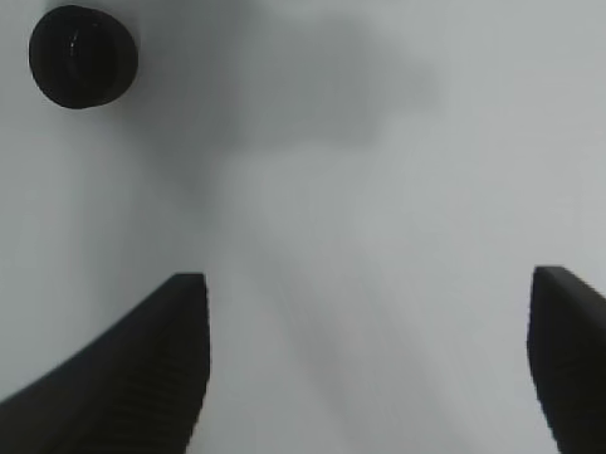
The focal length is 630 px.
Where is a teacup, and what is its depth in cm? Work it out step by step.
Pixel: (83, 55)
Edge pixels: (83, 6), (83, 108)
Size in pixels = 108 - 6 = 102 px
True size: about 5.0 cm
Depth = focal length * true size / size in pixels = 630 * 5.0 / 102 = 30.9 cm
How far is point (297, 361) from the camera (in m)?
0.341
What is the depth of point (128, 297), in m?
0.354
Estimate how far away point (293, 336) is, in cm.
33.9
